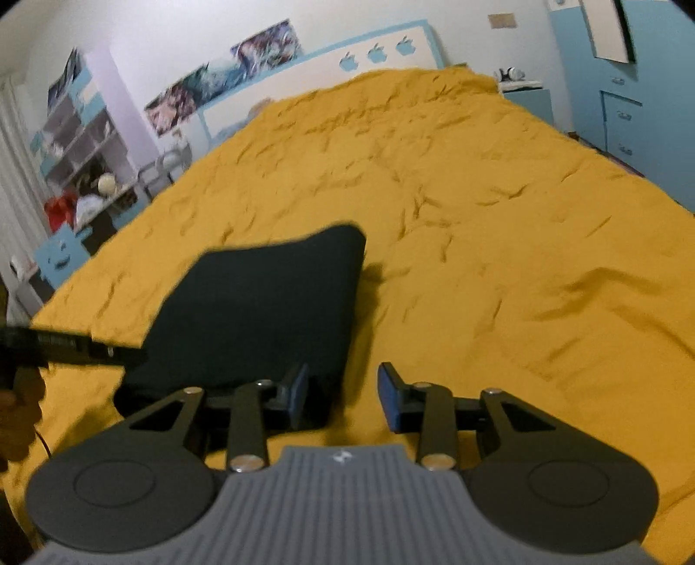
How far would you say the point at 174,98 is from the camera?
172.1 centimetres

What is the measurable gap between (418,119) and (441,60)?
102.7 cm

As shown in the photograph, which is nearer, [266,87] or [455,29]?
[455,29]

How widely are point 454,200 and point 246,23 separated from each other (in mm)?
1967

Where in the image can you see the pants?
(261,304)

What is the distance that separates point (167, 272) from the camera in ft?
1.883

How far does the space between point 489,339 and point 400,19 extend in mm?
1921

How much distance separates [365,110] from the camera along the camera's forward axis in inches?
44.43

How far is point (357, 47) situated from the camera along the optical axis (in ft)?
4.692

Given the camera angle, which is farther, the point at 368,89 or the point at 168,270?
the point at 368,89

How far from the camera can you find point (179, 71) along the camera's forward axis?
5.236 feet

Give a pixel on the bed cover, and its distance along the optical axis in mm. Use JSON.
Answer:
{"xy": [478, 217], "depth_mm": 308}

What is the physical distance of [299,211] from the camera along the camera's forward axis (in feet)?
1.679

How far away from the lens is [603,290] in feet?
0.535

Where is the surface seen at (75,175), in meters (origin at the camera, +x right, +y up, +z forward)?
(-2.360, 1.037, 2.006)

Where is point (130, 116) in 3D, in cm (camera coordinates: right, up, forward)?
(-152.2, 126.2, 171.0)

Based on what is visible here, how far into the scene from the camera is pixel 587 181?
0.921 ft

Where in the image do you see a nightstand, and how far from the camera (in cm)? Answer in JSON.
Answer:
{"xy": [526, 96], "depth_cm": 116.6}

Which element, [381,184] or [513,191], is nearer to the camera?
[513,191]

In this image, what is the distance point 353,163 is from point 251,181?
1.416 ft
